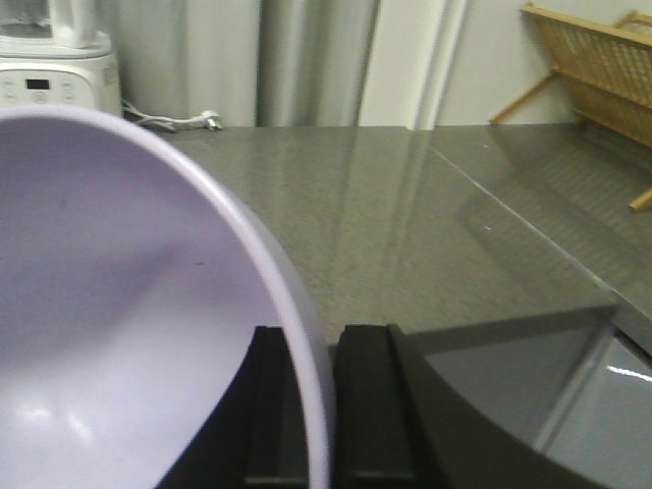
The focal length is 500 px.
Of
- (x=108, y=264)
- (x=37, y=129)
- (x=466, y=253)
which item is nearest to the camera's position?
(x=37, y=129)

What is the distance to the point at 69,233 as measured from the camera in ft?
0.467

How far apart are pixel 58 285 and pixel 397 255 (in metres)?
0.580

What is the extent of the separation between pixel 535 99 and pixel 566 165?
25.8cm

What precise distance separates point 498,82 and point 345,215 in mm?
636

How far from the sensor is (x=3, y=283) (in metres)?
0.146

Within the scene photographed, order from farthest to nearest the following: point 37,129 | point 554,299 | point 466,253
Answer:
point 466,253
point 554,299
point 37,129

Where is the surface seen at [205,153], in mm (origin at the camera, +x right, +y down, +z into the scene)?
(-216, -133, 899)

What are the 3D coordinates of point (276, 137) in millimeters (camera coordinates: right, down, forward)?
(-100, -181, 1007)

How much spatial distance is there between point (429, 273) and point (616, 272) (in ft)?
0.911

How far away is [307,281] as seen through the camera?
580 millimetres

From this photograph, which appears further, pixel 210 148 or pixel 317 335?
pixel 210 148

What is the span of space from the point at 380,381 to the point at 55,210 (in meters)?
0.099

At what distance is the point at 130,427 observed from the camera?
152 mm

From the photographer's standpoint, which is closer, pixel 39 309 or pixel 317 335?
pixel 317 335

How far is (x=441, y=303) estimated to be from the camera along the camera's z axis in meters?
0.624

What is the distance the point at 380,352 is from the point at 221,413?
37 mm

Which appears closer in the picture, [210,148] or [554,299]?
[554,299]

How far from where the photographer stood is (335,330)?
0.549 metres

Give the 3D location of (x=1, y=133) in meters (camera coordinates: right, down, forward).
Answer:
(-0.072, -0.021, 0.112)

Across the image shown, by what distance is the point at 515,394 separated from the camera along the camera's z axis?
2.418ft

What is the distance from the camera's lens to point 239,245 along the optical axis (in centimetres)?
12.9

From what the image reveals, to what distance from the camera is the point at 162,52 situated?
92.2cm
